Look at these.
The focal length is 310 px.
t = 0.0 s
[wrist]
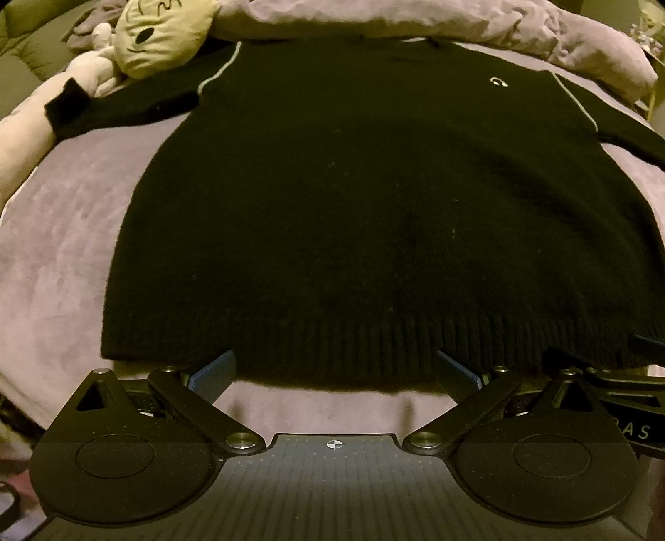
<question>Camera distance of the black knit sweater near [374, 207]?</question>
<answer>Approx. 0.227 m.</answer>
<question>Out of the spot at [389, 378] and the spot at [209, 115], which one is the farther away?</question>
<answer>The spot at [209, 115].</answer>
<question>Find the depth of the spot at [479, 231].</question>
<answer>Approx. 0.208 m.</answer>
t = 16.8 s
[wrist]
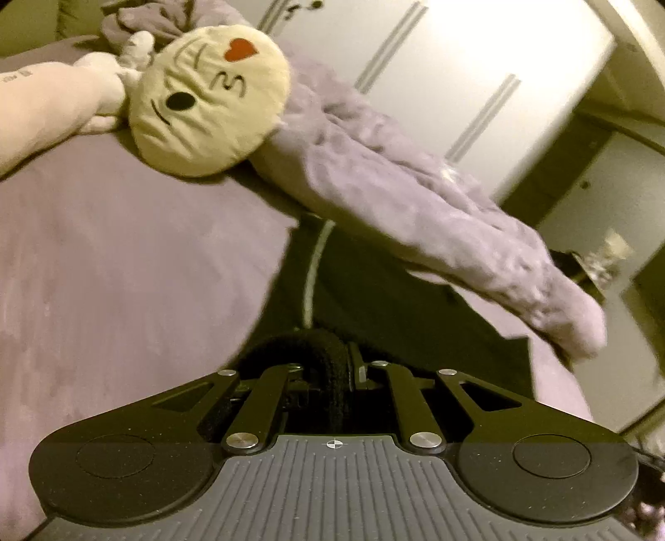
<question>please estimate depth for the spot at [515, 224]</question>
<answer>Approx. 0.949 m.</answer>
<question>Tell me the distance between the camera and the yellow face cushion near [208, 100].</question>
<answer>Approx. 0.383 m.</answer>
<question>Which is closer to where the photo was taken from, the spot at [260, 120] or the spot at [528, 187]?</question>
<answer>The spot at [260, 120].</answer>
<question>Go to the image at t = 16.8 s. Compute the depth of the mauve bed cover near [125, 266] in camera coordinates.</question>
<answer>Approx. 0.268 m.</answer>
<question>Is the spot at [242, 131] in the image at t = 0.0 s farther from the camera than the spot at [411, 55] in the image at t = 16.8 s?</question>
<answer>No.</answer>
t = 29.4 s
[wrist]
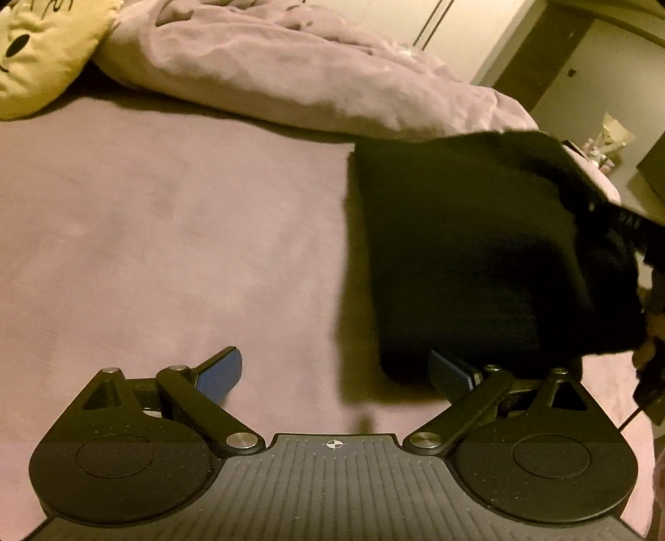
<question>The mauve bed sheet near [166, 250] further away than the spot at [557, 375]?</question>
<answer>Yes.</answer>
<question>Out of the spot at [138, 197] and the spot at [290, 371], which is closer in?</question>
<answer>The spot at [290, 371].</answer>
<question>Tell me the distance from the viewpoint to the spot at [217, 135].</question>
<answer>Approx. 0.311 m.</answer>
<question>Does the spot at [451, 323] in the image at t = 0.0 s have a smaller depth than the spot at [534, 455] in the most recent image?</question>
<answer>No.</answer>
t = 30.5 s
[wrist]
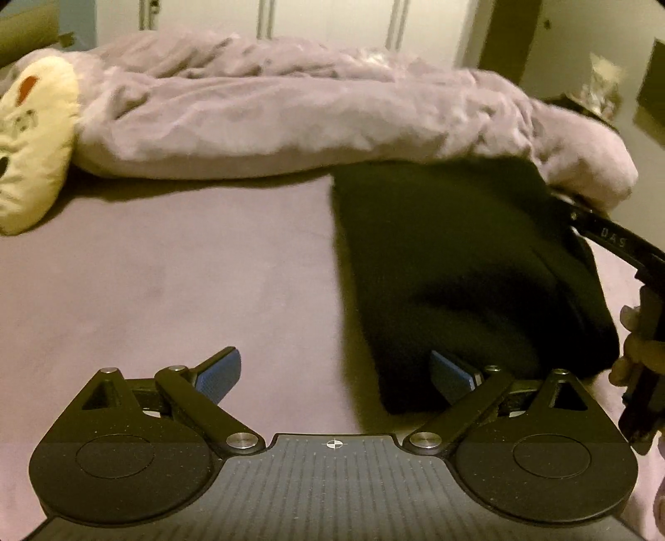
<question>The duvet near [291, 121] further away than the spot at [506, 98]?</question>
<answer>No.</answer>
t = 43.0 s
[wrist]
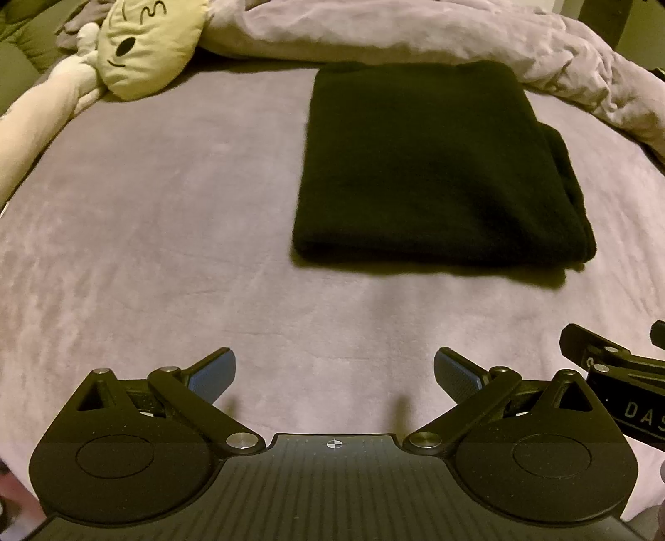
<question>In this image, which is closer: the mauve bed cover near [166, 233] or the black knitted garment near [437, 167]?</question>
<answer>The black knitted garment.</answer>
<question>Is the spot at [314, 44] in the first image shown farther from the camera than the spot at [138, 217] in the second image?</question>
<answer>Yes.</answer>
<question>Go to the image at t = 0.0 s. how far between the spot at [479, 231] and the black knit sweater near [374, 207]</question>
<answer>Approx. 0.081 m.</answer>
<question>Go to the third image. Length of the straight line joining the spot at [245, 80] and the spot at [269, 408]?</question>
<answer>Approx. 0.347 m.</answer>
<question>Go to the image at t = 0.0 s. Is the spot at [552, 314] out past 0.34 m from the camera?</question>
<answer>No.</answer>
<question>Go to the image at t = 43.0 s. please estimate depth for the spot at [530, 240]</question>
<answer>Approx. 0.205 m.</answer>
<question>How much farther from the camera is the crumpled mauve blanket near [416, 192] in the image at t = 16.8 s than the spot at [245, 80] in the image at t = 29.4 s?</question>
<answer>0.287 m.</answer>
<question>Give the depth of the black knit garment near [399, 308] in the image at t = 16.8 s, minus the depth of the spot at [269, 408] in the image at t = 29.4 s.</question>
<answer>0.290 m.</answer>
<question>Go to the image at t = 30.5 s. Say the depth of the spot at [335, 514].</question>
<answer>Approx. 0.042 m.</answer>
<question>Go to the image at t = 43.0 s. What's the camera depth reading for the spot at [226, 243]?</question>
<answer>Approx. 0.248 m.</answer>
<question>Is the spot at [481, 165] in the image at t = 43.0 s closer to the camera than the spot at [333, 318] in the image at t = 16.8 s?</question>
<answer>Yes.</answer>
